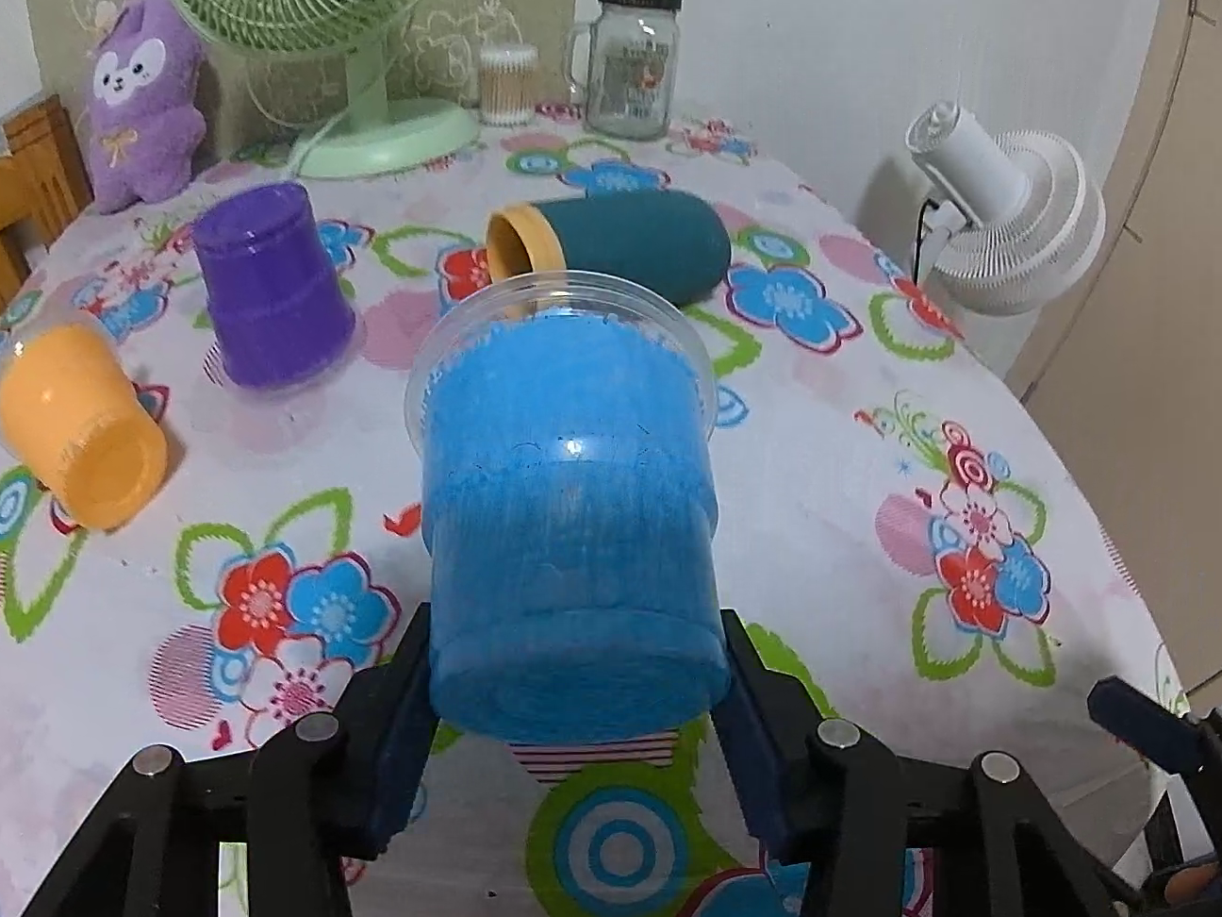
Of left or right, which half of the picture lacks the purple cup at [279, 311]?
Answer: right
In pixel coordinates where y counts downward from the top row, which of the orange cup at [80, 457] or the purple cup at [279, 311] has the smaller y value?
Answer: the purple cup
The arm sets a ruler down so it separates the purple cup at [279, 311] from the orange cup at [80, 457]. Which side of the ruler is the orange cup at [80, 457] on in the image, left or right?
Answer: left
